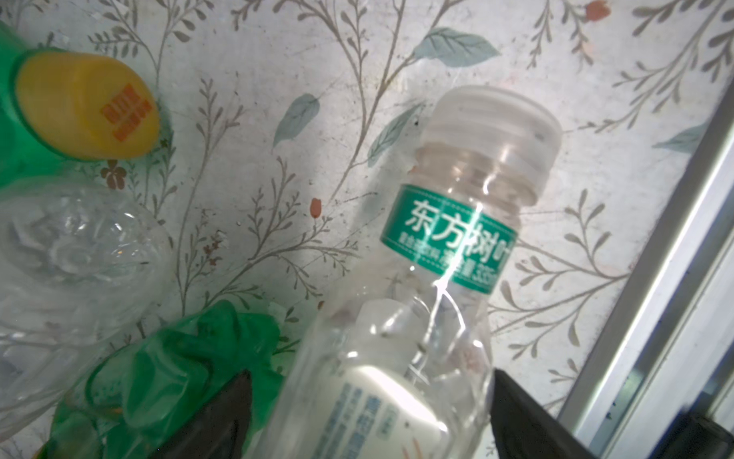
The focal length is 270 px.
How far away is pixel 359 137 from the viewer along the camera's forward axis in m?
0.113

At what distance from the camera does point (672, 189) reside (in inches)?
4.00

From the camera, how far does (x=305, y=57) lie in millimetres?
109

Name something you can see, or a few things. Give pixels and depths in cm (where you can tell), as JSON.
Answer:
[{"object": "clear green-label bottle", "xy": [445, 238]}, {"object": "desk", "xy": [316, 117], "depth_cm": 11.3}]

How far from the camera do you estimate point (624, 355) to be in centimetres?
11.8

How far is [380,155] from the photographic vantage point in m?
0.113

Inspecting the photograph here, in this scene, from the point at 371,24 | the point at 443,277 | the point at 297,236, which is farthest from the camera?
the point at 297,236

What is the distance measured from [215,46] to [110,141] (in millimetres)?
54

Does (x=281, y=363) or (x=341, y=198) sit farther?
(x=281, y=363)

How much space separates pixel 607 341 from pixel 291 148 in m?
0.159

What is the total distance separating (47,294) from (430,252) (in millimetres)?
123

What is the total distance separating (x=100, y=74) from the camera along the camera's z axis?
0.276 feet

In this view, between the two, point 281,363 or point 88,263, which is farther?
point 281,363

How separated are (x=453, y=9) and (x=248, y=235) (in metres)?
0.121

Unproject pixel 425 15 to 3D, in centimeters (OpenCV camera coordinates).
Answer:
(2.2, -7.4, 10.1)

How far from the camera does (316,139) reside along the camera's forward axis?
11.5 cm

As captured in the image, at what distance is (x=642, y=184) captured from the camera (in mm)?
102

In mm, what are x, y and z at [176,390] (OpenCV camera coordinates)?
(-65, 52, 92)
